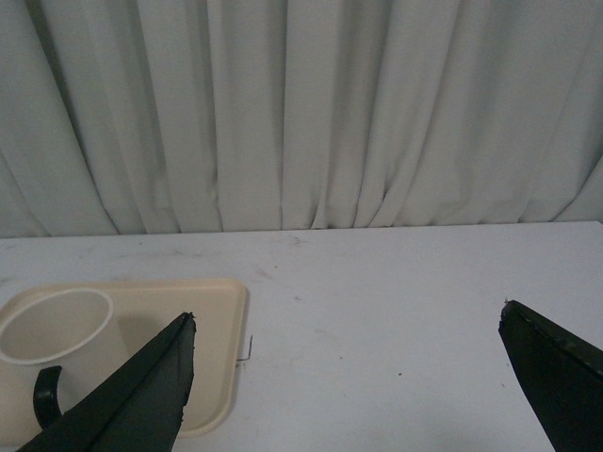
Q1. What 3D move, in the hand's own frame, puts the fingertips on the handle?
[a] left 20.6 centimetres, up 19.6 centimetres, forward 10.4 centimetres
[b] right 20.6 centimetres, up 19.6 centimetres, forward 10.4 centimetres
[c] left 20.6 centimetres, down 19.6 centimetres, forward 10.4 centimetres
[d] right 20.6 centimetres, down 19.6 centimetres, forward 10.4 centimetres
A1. [c] left 20.6 centimetres, down 19.6 centimetres, forward 10.4 centimetres

